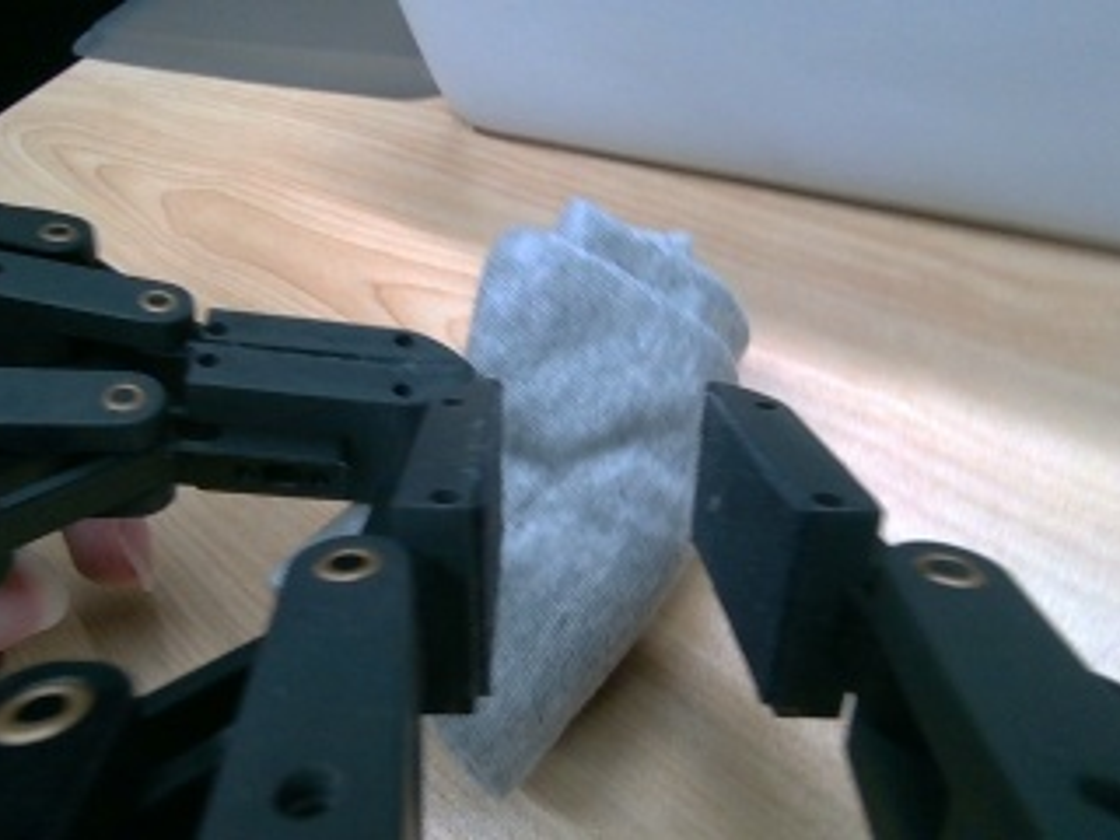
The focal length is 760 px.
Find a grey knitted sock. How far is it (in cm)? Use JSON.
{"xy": [607, 323], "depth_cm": 10.5}
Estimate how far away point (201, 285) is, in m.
0.24
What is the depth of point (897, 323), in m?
0.15
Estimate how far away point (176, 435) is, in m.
0.11
